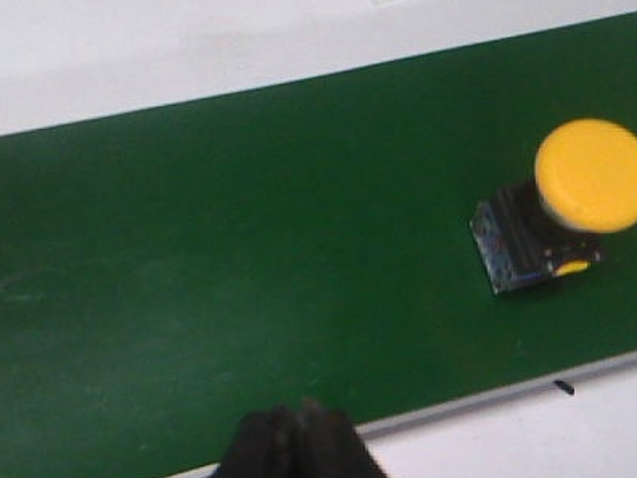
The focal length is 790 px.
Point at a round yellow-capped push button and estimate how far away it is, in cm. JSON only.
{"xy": [597, 181], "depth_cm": 24.9}
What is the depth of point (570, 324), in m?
0.31
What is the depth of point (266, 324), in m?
0.30
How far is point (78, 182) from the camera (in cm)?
30.8
